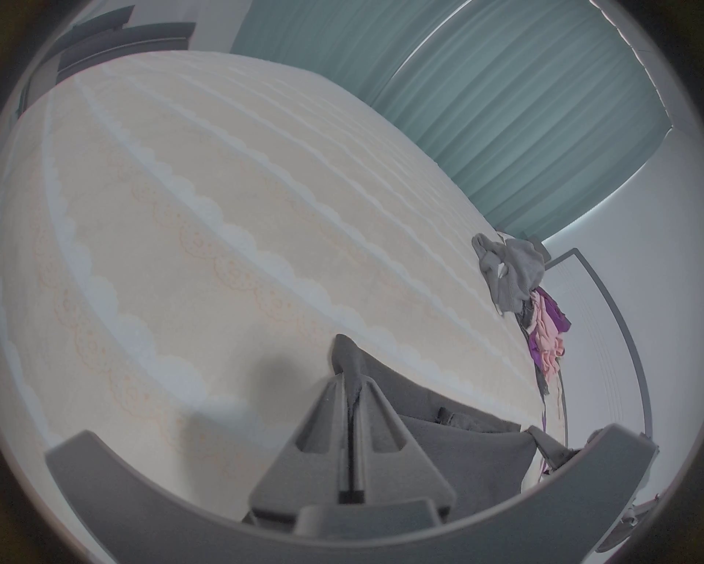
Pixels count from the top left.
Find the depth of the spot at pixel (231, 250). I need it in inches.
3.8 inches
Depth estimate for the spot at pixel (377, 276), please. I need it in inches.
6.0 inches
how far the spot at pixel (482, 248) from the spot at pixel (231, 250)
I need it in inches.
19.5 inches
Relative to the camera, is the spot at pixel (297, 185) nearer than the spot at pixel (188, 241)?
no
Camera distance of the spot at pixel (482, 248)? I need it in inches.
15.8 inches
How far does the spot at pixel (441, 270) lie from the point of view of this shot? I need it in inches.
8.9 inches
What is the depth value of the spot at pixel (472, 190)? I need it in inches.
47.4 inches
